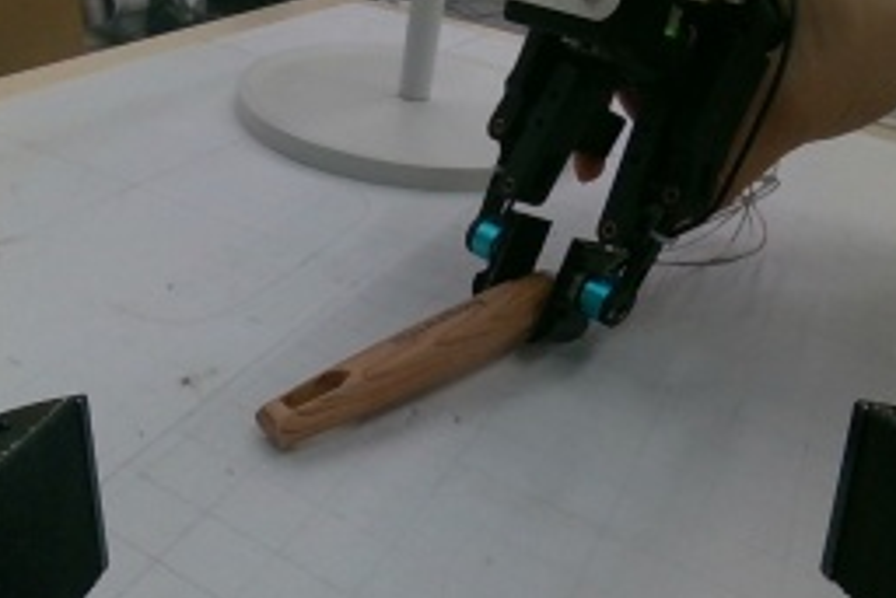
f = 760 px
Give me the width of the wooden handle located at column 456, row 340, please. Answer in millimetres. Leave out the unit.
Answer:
21
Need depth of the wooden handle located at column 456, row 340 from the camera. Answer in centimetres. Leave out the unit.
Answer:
25.9
